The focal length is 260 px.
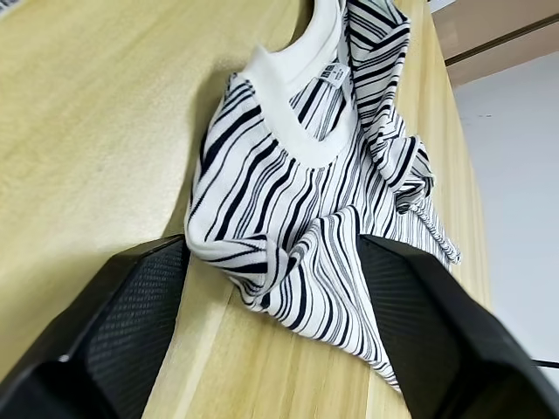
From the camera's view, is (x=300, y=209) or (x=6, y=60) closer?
(x=6, y=60)

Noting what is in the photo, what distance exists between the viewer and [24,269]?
0.071 meters

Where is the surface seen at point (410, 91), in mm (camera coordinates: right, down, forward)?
(181, -184, 366)

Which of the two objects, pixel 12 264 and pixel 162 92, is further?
pixel 162 92

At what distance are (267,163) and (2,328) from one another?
0.109 metres

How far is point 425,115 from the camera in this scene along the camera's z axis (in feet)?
1.329

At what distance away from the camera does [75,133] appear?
0.273 ft

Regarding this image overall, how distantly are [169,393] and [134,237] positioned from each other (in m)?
0.055

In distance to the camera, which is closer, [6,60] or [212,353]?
[6,60]

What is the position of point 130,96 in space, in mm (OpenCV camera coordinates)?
(-54, -46, 96)

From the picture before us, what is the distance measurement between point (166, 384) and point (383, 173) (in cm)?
21.3

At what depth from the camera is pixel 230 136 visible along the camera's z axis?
0.115m

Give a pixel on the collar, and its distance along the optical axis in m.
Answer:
(293, 114), 0.148 m

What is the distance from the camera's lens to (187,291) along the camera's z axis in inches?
4.02

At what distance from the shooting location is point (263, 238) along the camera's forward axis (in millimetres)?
95

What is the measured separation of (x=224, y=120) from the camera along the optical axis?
0.113 metres

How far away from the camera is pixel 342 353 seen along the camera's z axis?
0.566 feet

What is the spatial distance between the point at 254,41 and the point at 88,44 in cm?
9.0
